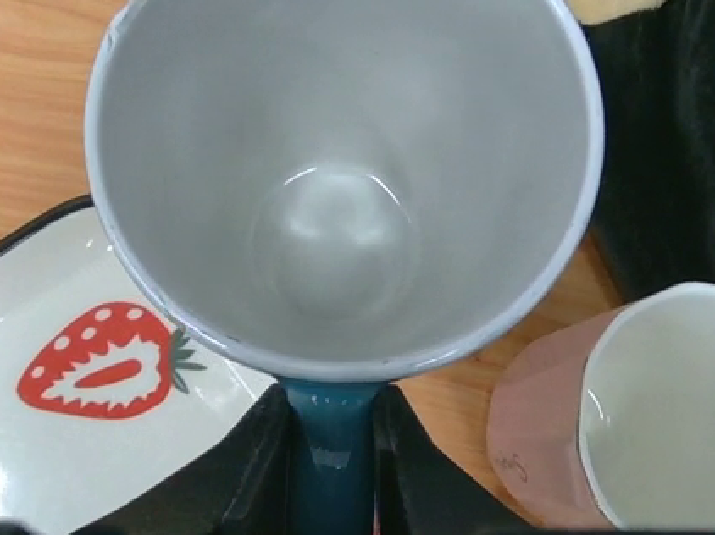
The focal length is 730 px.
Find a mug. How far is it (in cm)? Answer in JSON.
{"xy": [348, 121], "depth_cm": 15.2}
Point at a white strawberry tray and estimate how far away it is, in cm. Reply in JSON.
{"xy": [19, 400], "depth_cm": 27.8}
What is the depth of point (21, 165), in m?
0.298
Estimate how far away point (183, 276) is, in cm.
12.0
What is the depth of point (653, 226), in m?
0.324
